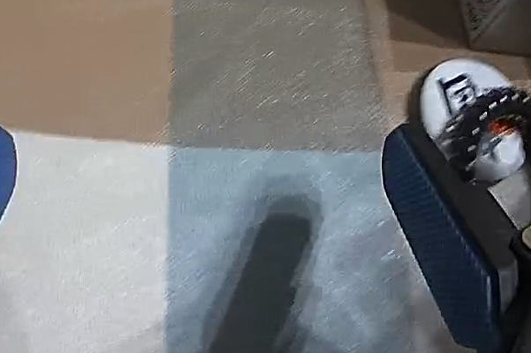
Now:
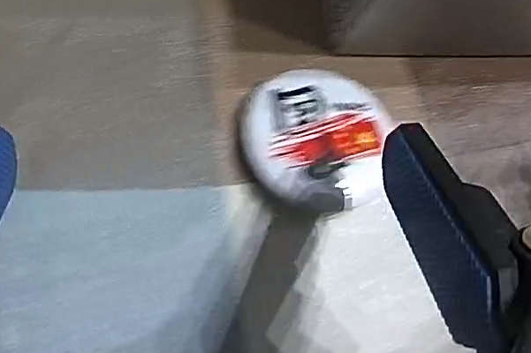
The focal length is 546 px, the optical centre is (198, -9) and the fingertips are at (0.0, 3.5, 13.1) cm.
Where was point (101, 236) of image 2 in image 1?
[288, 193]
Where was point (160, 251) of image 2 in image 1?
[326, 209]
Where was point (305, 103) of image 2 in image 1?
[464, 90]
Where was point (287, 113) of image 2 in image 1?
[452, 97]
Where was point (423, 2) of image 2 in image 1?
out of view
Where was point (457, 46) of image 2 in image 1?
out of view
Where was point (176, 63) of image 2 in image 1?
[349, 48]
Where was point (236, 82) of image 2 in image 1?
[399, 67]
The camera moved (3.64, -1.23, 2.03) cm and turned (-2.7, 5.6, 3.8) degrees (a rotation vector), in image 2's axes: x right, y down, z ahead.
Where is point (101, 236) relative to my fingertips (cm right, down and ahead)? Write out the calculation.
Match in image 1: (288, 193)
Lens distortion: too large to triangulate
Depth by eye ~ 11.6 cm
Right of the camera ~ -2.3 cm
Down from the camera ~ 5.7 cm
From the fingertips = (right, down, depth) - fingertips = (-2.3, 5.7, 11.6) - (0.0, 3.5, 13.1) = (-2.3, 2.2, -1.5) cm
Between the fingers? maybe
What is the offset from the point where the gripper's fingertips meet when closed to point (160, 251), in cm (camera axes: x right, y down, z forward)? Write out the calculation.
Match in image 1: (326, 209)
Lens distortion: too large to triangulate
Depth by eye ~ 11.6 cm
Right of the camera ~ -0.9 cm
Down from the camera ~ 6.0 cm
From the fingertips = (right, down, depth) - fingertips = (-0.9, 6.0, 11.6) - (0.0, 3.5, 13.1) = (-0.9, 2.5, -1.5) cm
Between the fingers? no
